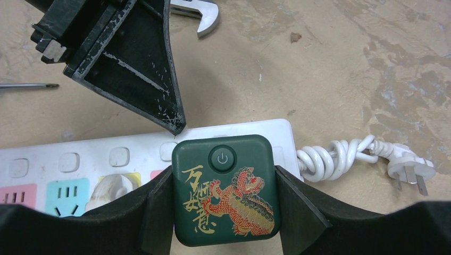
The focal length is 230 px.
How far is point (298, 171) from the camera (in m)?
0.177
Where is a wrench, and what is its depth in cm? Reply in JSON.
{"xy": [204, 11], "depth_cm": 27.6}
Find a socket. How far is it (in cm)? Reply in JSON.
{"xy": [68, 192], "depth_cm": 17.8}
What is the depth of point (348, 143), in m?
0.226
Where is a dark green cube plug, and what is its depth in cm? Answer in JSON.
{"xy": [227, 212], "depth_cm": 11.8}
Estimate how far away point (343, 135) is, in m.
0.229
